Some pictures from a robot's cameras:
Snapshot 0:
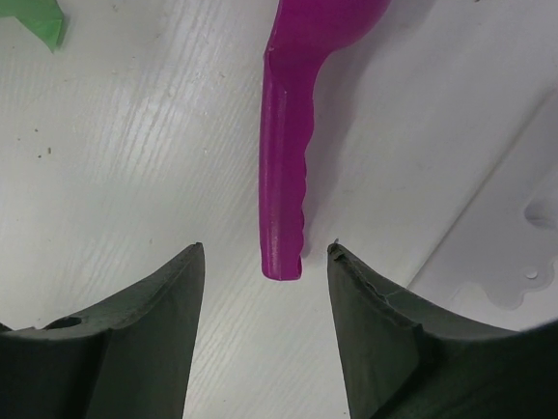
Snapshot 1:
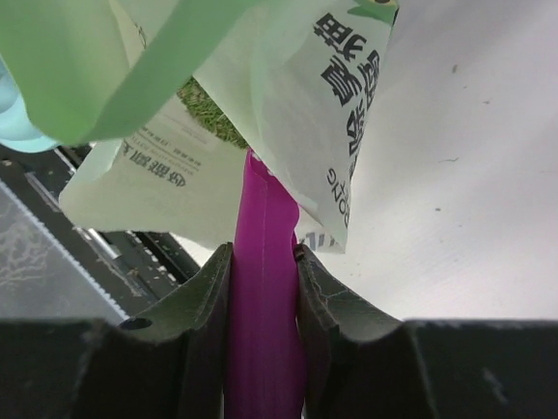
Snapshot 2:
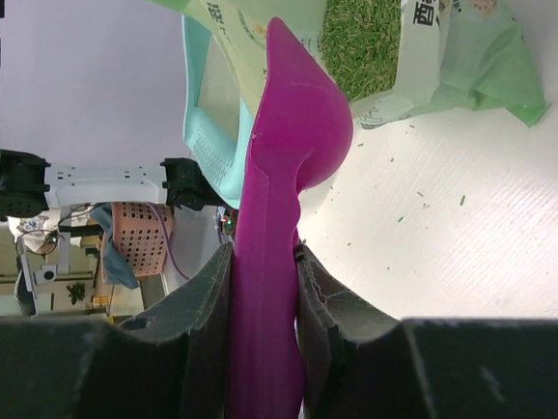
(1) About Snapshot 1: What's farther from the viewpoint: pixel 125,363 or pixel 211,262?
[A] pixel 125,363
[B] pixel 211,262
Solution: B
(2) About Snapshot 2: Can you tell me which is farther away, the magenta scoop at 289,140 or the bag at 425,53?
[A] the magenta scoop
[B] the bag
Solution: B
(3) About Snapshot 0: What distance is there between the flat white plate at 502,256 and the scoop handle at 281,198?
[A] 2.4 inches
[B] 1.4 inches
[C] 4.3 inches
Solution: C
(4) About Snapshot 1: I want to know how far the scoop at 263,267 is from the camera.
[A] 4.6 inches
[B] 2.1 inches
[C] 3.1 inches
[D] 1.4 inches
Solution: A
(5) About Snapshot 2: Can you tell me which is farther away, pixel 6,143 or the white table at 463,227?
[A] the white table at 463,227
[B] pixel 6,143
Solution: B
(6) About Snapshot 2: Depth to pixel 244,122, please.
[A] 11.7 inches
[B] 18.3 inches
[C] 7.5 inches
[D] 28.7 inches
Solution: B
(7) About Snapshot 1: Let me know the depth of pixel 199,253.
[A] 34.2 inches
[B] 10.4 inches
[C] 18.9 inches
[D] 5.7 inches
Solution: C
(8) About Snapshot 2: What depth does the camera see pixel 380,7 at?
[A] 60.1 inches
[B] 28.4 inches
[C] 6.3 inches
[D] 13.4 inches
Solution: D
